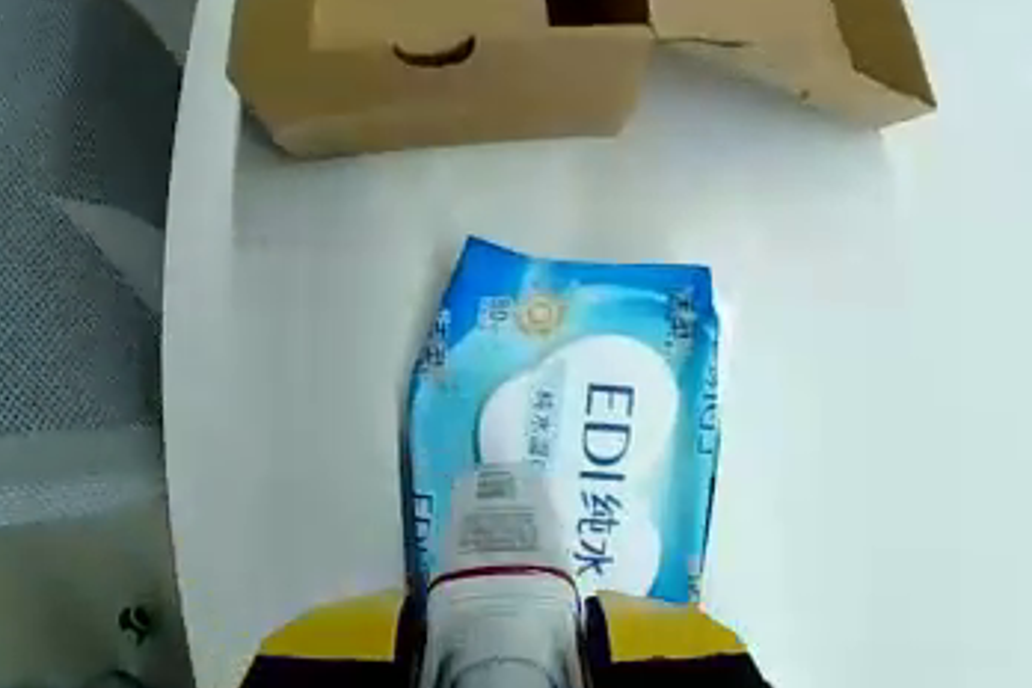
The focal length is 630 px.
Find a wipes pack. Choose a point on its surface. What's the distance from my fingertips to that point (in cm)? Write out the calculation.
Where the fingertips would meet: pixel (552, 578), depth ≈ 12.8 cm
Wipes pack: pixel (561, 366), depth ≈ 23.0 cm
Forward = object depth - fingertip depth = 23.0 - 12.8 = 10.2 cm
Right of the fingertips ≈ 1.2 cm
Down from the fingertips ≈ -4.0 cm
Straight-line distance = √(forward² + right² + down²) = √(10.2² + 1.2² + (-4.0)²) = 11.0 cm
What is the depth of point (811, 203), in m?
0.274
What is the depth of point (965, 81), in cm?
27.9
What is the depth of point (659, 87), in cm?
28.5
